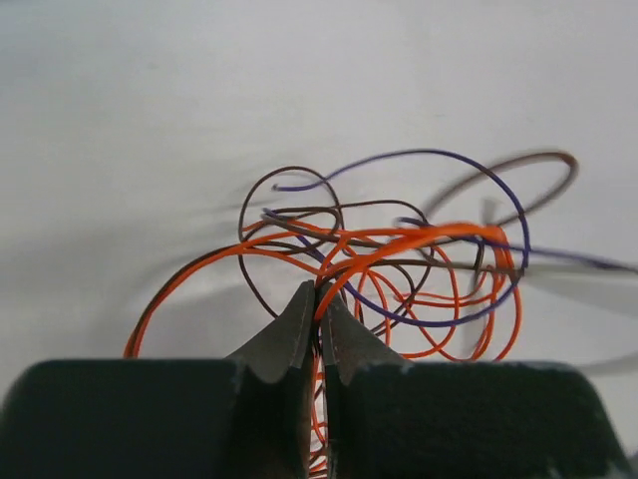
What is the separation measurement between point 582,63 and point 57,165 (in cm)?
38.2

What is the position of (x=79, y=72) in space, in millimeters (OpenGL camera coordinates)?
(-107, 83, -183)

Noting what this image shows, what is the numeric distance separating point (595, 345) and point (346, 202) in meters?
0.221

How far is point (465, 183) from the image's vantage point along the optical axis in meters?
0.252

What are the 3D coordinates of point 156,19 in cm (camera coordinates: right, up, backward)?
(-7.7, 11.7, -19.8)

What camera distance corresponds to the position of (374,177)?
0.229 meters

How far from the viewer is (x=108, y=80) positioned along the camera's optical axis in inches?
7.36

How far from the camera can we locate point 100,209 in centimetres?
17.9

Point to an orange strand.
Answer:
[345, 270]

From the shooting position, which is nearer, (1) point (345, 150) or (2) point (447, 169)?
(1) point (345, 150)

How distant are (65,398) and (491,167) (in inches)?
11.03

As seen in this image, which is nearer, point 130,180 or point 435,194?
point 130,180

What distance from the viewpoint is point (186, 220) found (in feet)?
0.628

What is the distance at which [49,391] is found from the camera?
0.107ft

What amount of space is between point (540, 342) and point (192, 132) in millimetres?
257

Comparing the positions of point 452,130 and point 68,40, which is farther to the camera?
point 452,130

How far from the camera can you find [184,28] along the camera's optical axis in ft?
0.663

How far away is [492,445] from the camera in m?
0.029
